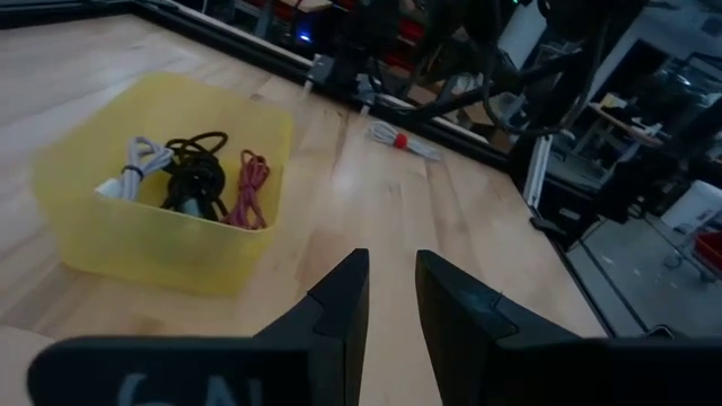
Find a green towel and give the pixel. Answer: green towel not visible
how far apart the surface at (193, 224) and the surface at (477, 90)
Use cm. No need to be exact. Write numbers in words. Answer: fifty-six centimetres
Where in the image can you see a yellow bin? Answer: (148, 241)
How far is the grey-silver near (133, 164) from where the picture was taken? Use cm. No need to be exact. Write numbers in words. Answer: twenty-six centimetres
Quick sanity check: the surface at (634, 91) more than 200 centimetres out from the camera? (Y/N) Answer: Y
